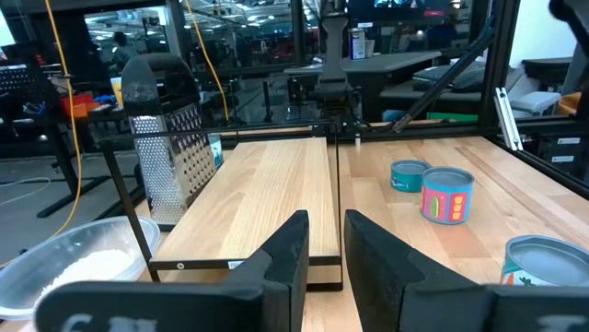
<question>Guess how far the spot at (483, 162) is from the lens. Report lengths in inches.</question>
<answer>Depth: 22.7 inches.</answer>
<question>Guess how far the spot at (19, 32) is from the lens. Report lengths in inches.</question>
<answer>Depth: 99.4 inches.</answer>
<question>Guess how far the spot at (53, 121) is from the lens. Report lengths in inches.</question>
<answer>Depth: 77.3 inches.</answer>
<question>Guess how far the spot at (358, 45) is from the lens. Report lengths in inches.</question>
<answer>Depth: 48.3 inches.</answer>
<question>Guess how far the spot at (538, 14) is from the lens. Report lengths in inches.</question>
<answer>Depth: 103.8 inches.</answer>
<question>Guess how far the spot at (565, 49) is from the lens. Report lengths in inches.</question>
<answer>Depth: 104.4 inches.</answer>
